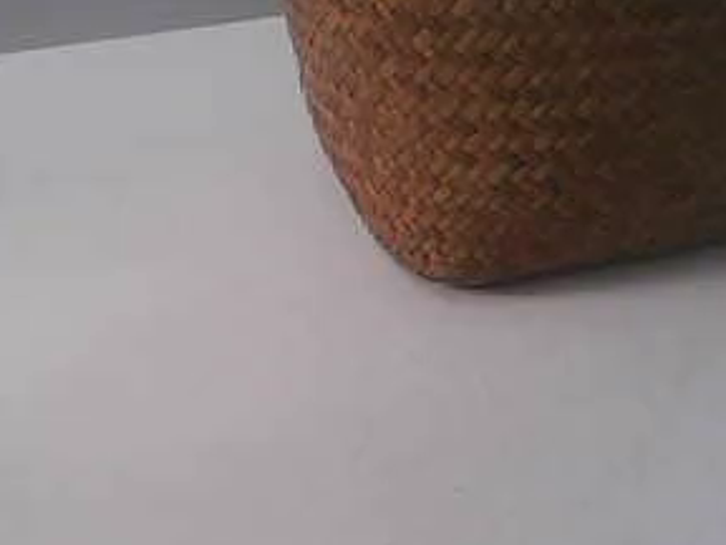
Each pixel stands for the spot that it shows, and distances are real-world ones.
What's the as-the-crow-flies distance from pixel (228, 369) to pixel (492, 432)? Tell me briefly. Straight line: 94 mm.
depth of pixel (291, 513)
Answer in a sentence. The camera is 361 mm from pixel (291, 513).
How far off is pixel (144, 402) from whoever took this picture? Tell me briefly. 410 mm.
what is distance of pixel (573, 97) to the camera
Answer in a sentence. That's 414 mm.
